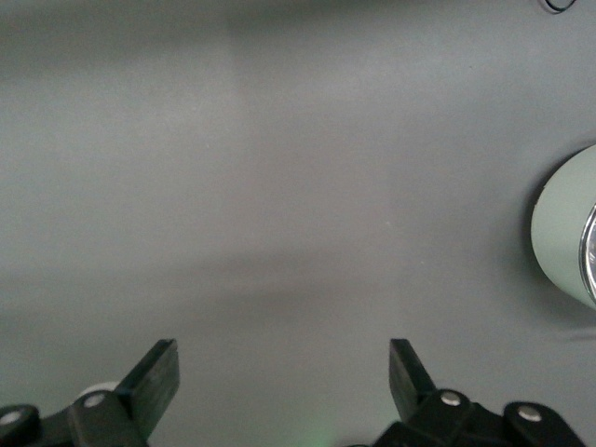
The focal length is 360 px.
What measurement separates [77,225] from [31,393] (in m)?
0.375

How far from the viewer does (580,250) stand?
1.394 ft

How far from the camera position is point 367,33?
20.01 inches

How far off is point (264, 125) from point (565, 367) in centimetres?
63.1

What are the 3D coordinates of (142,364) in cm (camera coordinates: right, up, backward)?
(-5.7, -5.1, -13.0)

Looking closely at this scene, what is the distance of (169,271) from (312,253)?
25.1 cm

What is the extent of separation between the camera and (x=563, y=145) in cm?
51.7

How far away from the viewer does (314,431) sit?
66.7cm

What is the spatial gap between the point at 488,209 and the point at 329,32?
355 millimetres

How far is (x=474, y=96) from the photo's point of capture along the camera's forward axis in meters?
0.514

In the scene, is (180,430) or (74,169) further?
(180,430)

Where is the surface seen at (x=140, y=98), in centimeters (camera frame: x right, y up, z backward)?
(-25.0, 19.8, -55.9)

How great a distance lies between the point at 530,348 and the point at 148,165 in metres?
0.696

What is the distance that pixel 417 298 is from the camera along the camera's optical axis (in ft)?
1.937

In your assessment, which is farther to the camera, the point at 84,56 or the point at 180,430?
the point at 180,430

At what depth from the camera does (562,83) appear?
499 mm

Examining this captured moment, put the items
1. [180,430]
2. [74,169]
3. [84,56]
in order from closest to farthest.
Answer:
[84,56] < [74,169] < [180,430]

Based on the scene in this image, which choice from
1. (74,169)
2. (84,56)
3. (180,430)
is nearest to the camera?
(84,56)

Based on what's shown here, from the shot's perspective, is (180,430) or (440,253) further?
(180,430)

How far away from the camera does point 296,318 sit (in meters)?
0.618

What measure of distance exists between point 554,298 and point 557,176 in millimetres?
202

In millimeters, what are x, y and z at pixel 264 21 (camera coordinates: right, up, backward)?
(-53, 293, -517)

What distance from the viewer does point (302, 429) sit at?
26.32 inches
